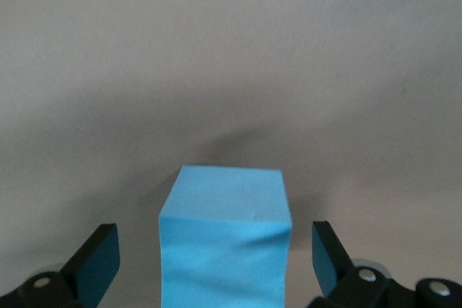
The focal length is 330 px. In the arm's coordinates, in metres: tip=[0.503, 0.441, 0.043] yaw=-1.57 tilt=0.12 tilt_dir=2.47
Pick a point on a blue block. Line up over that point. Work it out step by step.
Blue block: at (223, 240)
Where the gripper would land: (216, 229)
Error right in the picture ≈ 0.007 m
Error up in the picture ≈ 0.011 m, ignoring height (the point only appears below the landing spot because of the viewpoint)
Picture right, in the arm's axes = (cos(yaw), sin(yaw)) = (cos(-1.57), sin(-1.57)) = (0.001, -1.000)
Picture up, in the arm's axes = (-sin(yaw), cos(yaw)) = (1.000, 0.001)
Move = error right · picture right + error up · picture up = 0.007 · (0.001, -1.000) + 0.011 · (1.000, 0.001) = (0.011, -0.007) m
Goal = tip + move = (0.503, 0.441) + (0.011, -0.007) = (0.514, 0.434) m
Distance to move = √(0.011² + (-0.007)²) = 0.013 m
Lined up already (within 0.02 m)? 0.013 < 0.02, so yes
